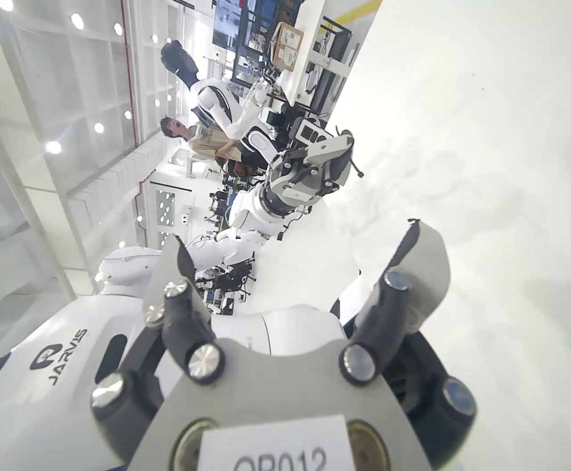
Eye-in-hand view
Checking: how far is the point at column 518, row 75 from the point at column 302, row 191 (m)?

0.238

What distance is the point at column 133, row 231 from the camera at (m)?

5.012

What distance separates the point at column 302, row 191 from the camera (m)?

0.261

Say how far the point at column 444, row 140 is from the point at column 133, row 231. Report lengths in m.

6.316

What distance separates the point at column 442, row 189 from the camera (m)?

0.243

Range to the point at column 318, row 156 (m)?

0.215

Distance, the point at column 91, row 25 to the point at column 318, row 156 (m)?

5.528

